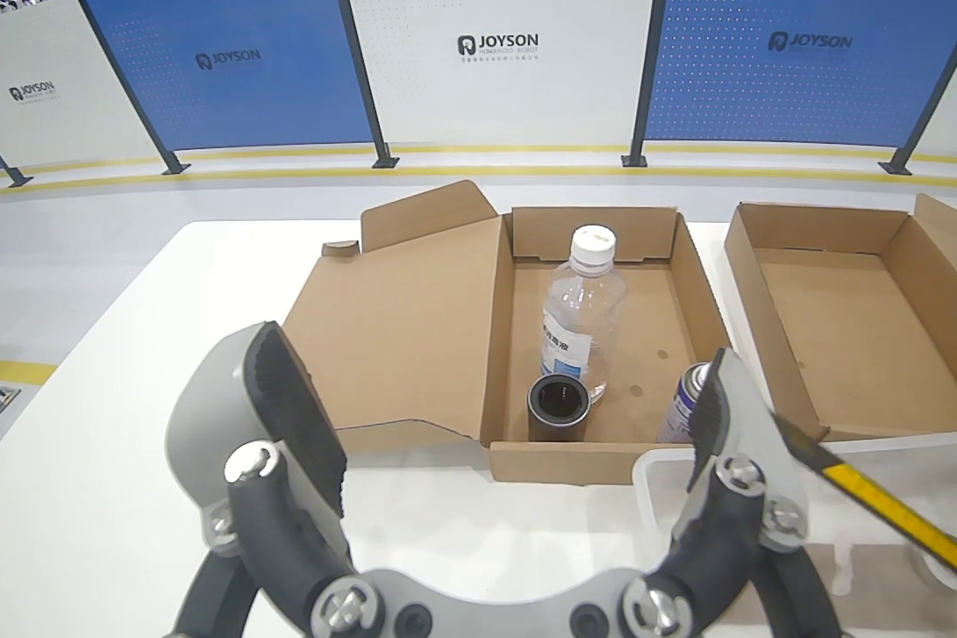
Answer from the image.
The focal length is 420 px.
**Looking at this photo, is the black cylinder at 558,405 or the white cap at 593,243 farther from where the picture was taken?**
The black cylinder

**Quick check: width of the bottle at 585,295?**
2.3 inches

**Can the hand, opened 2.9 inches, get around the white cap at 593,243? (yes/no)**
Yes

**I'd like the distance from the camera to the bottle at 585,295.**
12.2 inches

